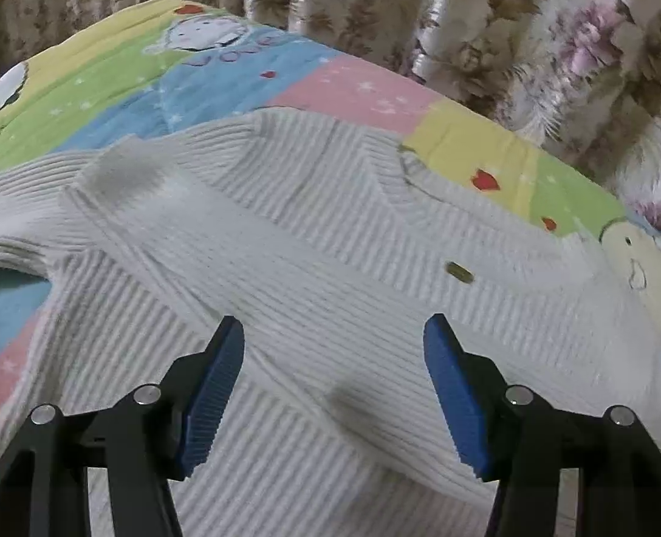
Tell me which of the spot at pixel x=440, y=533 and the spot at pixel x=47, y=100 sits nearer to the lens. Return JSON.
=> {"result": "spot at pixel x=440, y=533"}
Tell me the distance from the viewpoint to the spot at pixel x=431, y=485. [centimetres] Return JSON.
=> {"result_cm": 14.8}
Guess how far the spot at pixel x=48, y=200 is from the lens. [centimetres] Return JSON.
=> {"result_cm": 18.7}
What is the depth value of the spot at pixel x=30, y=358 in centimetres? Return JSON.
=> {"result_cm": 13.8}
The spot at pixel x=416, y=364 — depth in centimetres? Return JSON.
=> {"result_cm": 18.1}
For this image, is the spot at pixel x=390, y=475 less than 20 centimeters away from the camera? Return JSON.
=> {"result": true}
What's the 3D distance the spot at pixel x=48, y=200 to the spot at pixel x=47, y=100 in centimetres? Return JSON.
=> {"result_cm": 15.8}
